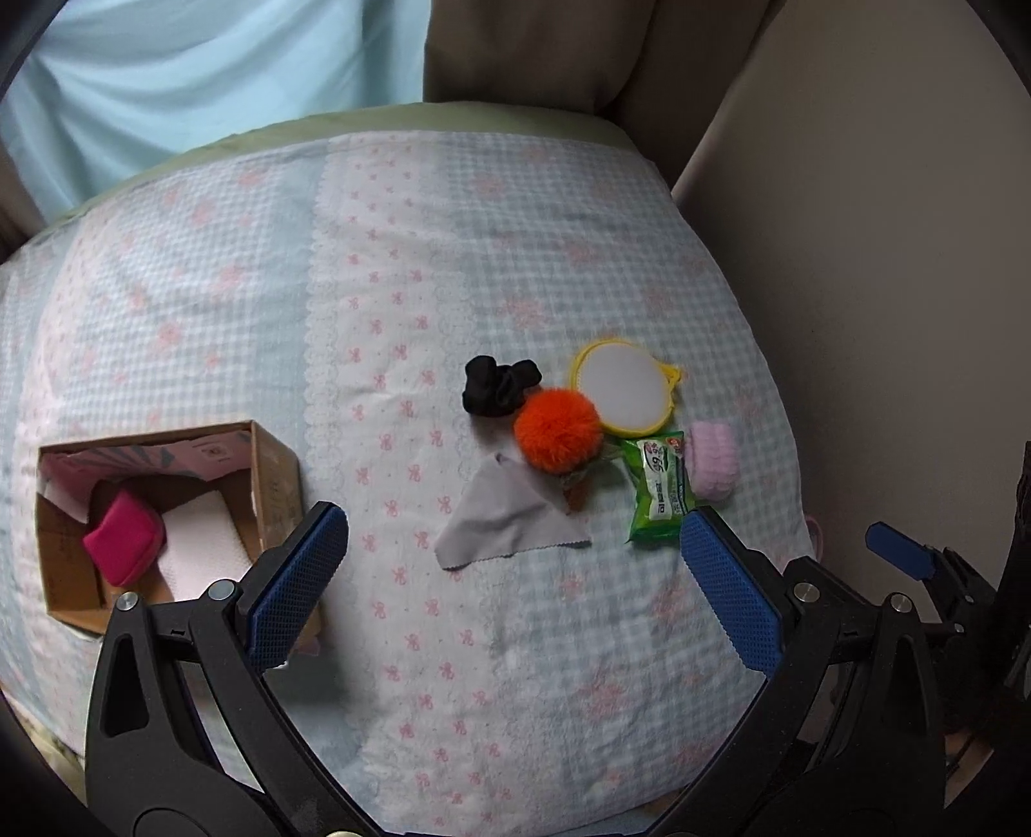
In the wrist camera image, does the orange fluffy plush need to be moved right or left to be at the cardboard box at x=238, y=460?
[A] right
[B] left
-> B
The cardboard box at x=238, y=460 is the destination. Which way should the black scrunchie be pushed: left or right?
[A] right
[B] left
-> B
Based on the photo, is the orange fluffy plush narrow enough to grip with fingers that open to 4 centimetres?
[A] No
[B] Yes
-> A
